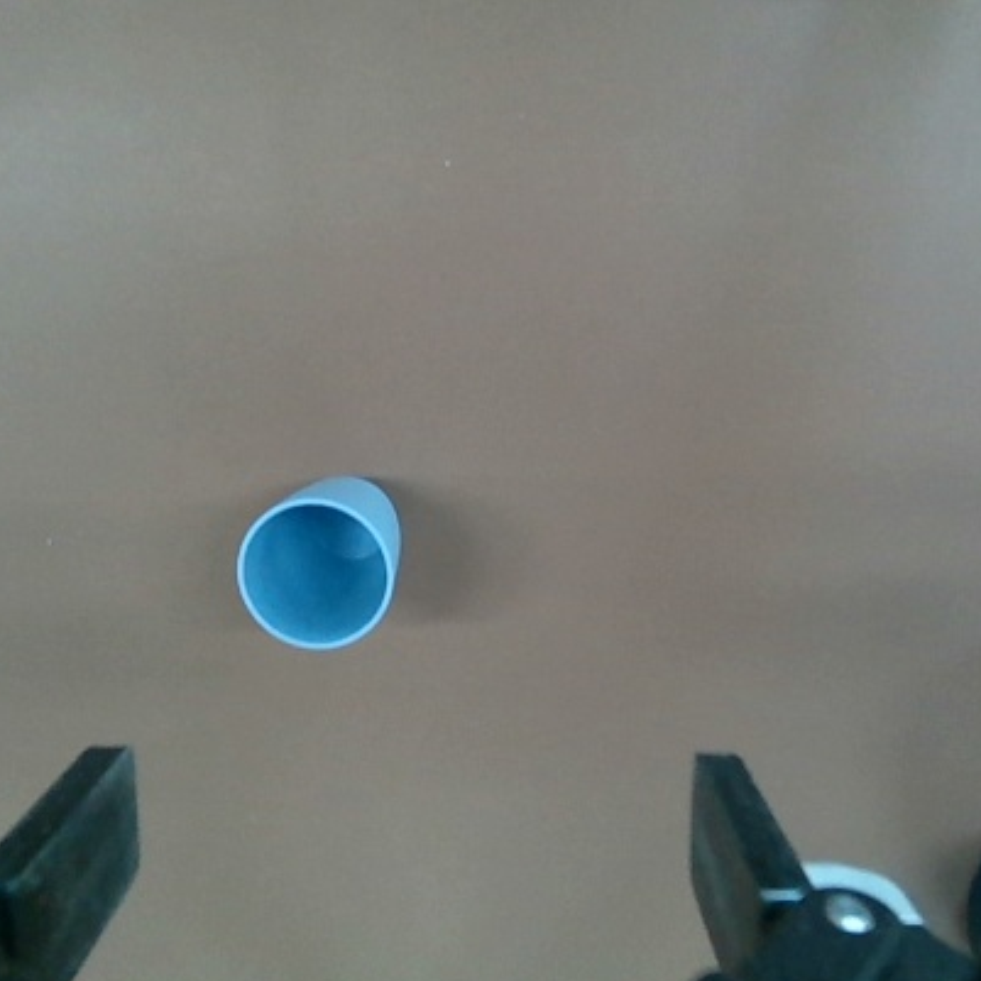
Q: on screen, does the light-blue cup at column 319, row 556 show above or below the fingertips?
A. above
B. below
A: A
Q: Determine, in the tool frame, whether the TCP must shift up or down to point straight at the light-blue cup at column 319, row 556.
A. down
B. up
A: A
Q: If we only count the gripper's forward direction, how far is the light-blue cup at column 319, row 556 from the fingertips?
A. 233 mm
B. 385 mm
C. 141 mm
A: B
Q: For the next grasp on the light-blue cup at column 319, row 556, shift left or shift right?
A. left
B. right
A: A
